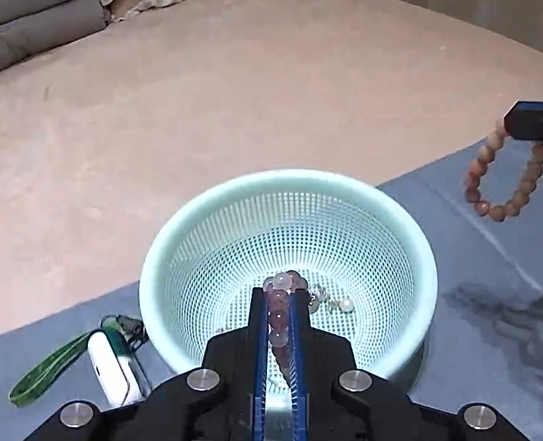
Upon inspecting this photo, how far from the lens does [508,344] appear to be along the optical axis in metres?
0.293

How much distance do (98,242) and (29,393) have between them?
18.7 centimetres

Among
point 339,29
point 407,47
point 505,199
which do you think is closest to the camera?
point 505,199

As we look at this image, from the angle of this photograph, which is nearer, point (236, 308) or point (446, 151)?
point (236, 308)

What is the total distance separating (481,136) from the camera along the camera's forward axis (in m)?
0.489

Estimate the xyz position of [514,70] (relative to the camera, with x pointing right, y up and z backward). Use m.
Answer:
(0.457, 0.275, -0.629)

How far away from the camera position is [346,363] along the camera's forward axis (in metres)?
0.090

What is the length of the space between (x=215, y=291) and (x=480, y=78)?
572 mm

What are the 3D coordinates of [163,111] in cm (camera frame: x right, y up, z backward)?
(-17.2, 17.1, -61.7)

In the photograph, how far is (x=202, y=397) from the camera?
7.6cm

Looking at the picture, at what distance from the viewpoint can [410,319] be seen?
0.246 metres

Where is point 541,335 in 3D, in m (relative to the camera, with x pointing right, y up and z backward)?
(0.235, -0.103, -0.291)

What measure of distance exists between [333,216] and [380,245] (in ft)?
0.169

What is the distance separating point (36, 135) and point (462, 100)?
72.0 centimetres

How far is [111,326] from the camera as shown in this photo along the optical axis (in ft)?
1.078

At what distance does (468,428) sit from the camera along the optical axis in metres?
0.064

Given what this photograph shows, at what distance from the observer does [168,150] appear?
53.3cm

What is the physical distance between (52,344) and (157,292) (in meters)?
0.154

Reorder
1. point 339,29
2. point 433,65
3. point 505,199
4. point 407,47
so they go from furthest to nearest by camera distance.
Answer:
point 339,29 → point 407,47 → point 433,65 → point 505,199

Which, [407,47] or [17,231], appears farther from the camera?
[407,47]

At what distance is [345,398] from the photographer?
7.7 centimetres

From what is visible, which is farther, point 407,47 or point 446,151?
point 407,47
